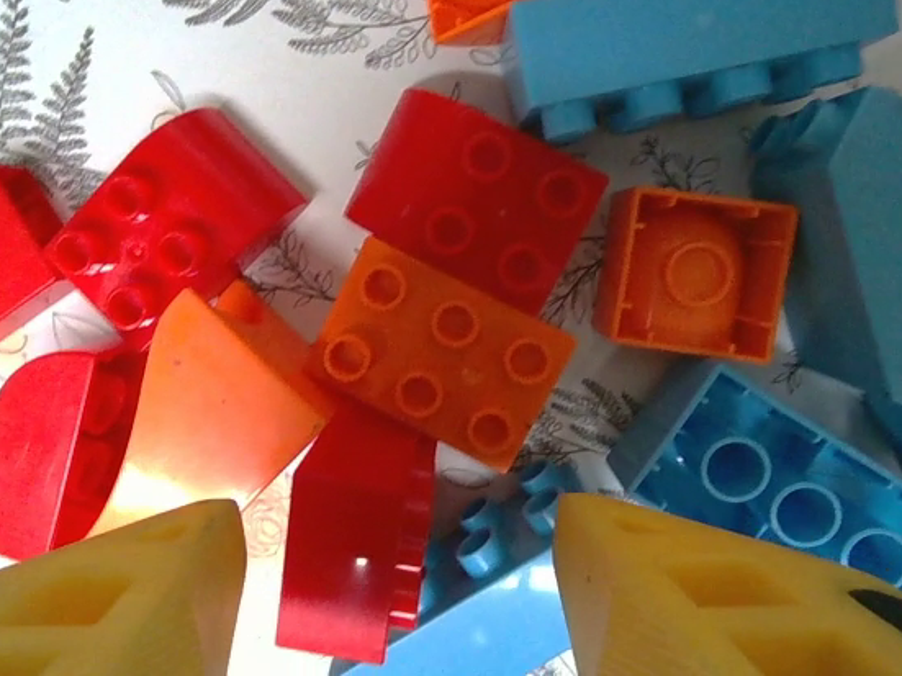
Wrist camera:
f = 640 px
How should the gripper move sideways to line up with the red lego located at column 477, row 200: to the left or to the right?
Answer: right
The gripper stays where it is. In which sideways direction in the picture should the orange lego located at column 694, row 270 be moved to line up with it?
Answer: left
